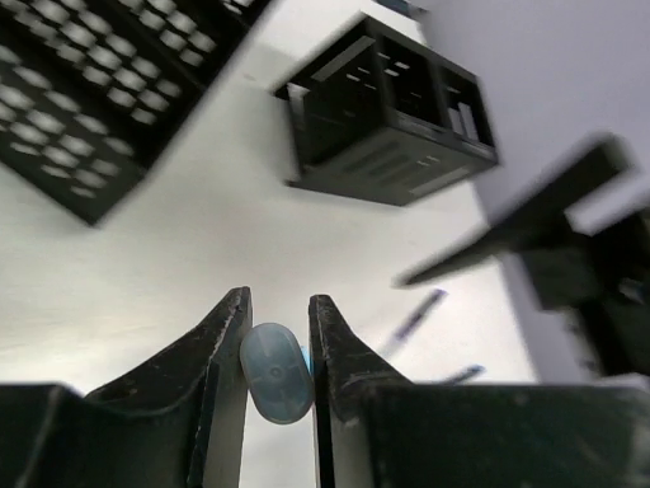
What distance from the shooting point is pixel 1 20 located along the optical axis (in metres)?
0.328

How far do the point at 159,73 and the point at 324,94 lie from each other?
174 millimetres

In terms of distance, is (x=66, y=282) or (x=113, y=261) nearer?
(x=66, y=282)

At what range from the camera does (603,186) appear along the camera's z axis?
0.218 m

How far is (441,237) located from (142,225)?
0.401m

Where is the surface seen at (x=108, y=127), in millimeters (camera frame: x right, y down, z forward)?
(-162, -87, 366)

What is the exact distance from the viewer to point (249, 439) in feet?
1.219

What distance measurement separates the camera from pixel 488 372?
0.627 meters

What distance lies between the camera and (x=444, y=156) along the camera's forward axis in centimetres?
47.4

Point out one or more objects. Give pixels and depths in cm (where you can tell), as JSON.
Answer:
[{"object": "small black mesh box", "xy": [392, 123]}, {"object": "light blue marker", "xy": [274, 375], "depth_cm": 11.3}]

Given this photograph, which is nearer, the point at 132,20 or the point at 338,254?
the point at 132,20

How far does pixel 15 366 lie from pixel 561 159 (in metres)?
0.719

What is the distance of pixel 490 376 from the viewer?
0.628m

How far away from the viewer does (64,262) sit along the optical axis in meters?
0.316

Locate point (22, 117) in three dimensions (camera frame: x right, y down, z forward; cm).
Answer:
(-16.9, -7.1, 26.9)

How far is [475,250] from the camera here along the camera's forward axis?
0.258m

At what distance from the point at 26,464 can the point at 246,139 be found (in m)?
0.449

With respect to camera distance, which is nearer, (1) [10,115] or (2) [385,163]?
(1) [10,115]
